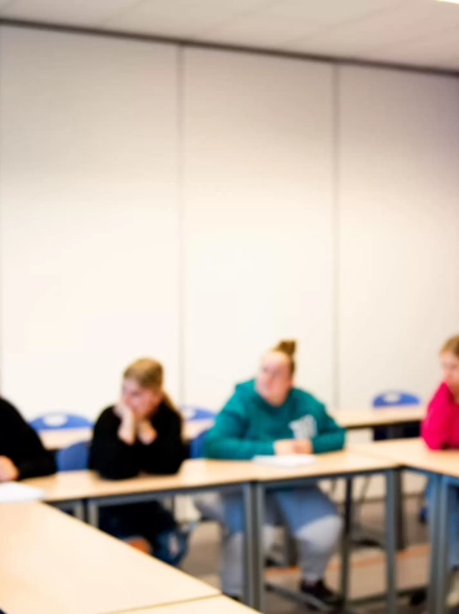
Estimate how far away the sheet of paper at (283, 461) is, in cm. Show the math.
Endpoints: (251, 460), (315, 460)
Real size ≈ 28.0 cm
Size in the image = 315 - 251 = 64 px
Focal length ≈ 1020 px
Depth = focal length × real size / size in the image = 1020 × 28.0 / 64 = 446.2 cm
